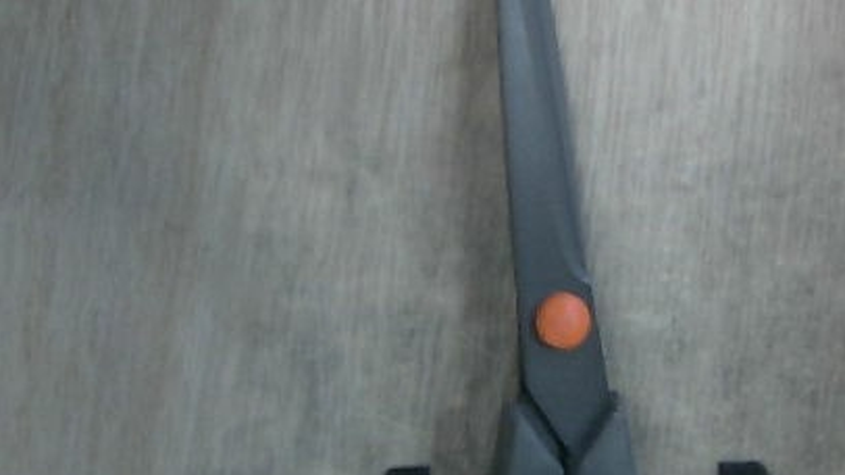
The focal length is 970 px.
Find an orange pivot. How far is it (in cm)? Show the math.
Position in the image: (565, 321)
Edges: (564, 292), (564, 348)
Span in the image = 348 - 292 = 56 px
Physical span ~ 1.0 cm
Distance from the camera = focal length * physical span / span in the image = 970 * 1.0 / 56 = 17.3 cm
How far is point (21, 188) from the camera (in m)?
0.165
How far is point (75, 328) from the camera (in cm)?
16.8
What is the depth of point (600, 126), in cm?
18.1
